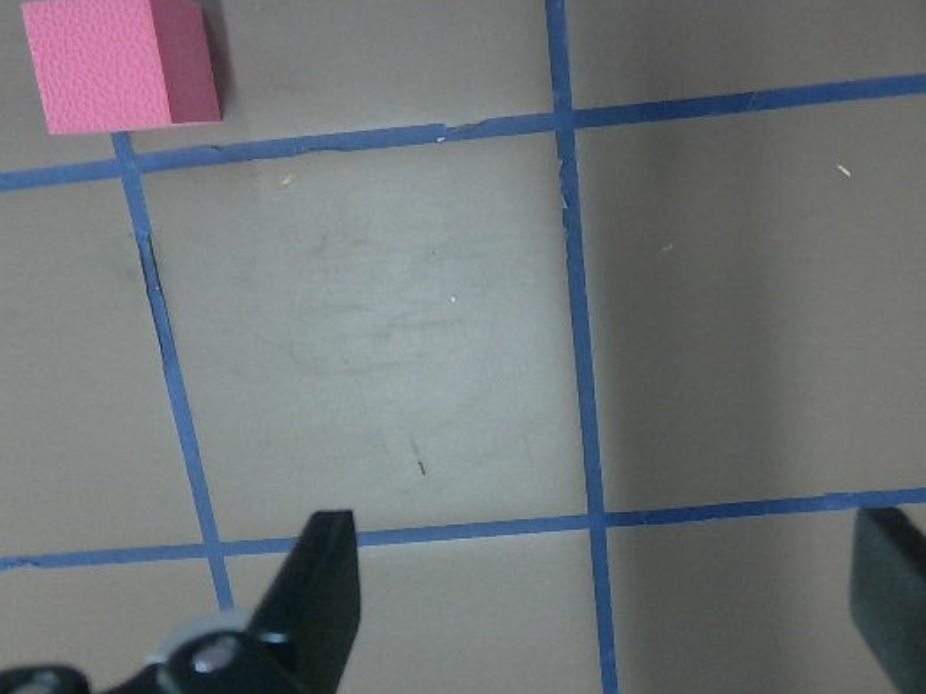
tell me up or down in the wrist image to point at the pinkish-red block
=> Up
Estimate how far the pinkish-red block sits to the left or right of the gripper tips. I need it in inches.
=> 8.2 inches to the left
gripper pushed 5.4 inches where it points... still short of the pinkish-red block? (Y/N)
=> Y
